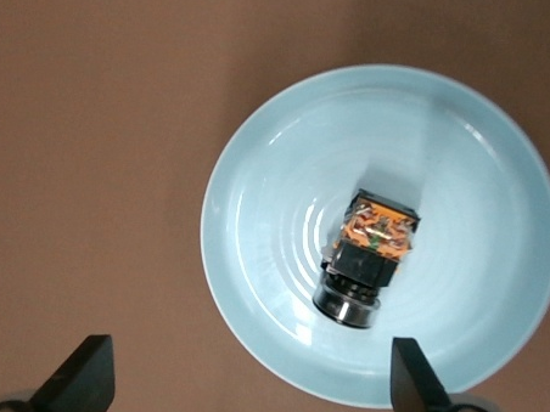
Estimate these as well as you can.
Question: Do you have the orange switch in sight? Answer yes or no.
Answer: yes

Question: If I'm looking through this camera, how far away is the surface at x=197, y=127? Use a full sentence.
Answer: The camera sees the surface at x=197, y=127 at a depth of 27 cm.

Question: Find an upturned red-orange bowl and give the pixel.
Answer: I'd need a view that shows the upturned red-orange bowl, and this one doesn't.

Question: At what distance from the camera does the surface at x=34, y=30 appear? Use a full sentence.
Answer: The distance between the camera and the surface at x=34, y=30 comes out to 28 cm.

